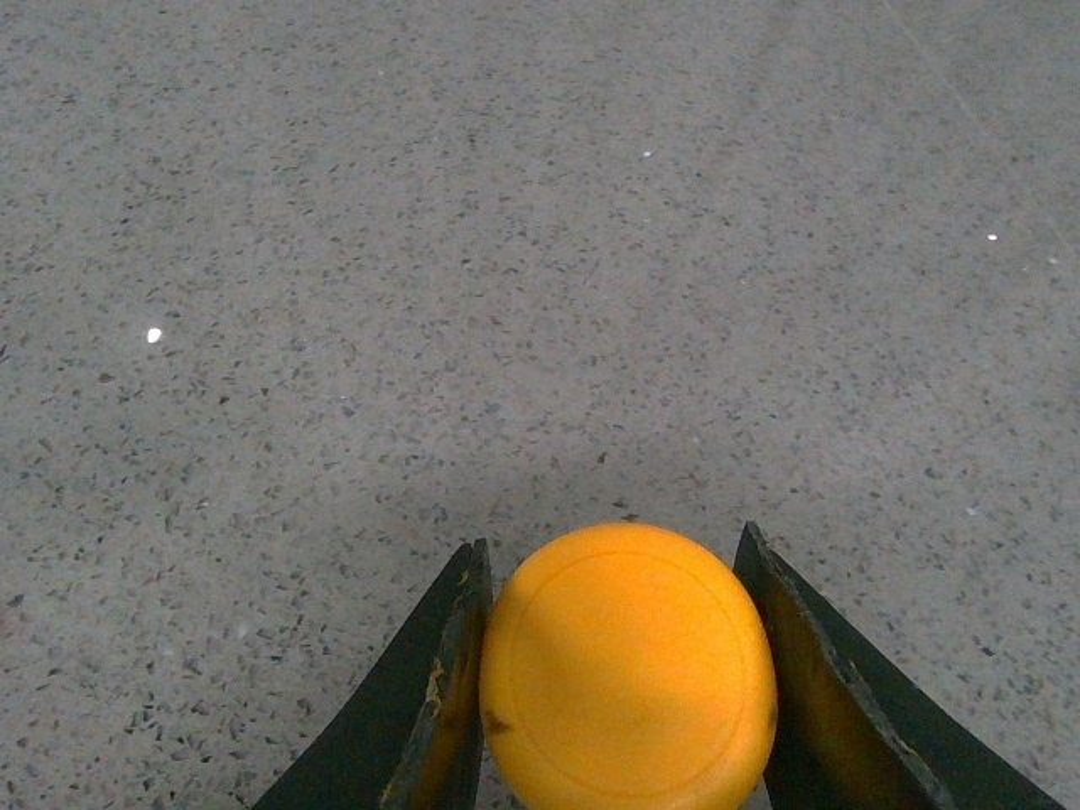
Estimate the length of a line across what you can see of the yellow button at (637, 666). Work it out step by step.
Real size ≈ 3.4 cm
Edges: (481, 666), (772, 666)
Apparent size = 772 - 481 = 291 px
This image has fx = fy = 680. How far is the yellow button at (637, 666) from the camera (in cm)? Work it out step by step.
Depth = focal length · real size / apparent size = 680 · 3.4 / 291 = 7.9 cm
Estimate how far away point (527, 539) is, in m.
0.166
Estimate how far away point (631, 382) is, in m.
0.193
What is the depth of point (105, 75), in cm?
23.0
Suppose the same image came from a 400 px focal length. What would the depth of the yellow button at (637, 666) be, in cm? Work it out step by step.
Depth = focal length · real size / apparent size = 400 · 3.4 / 291 = 4.7 cm
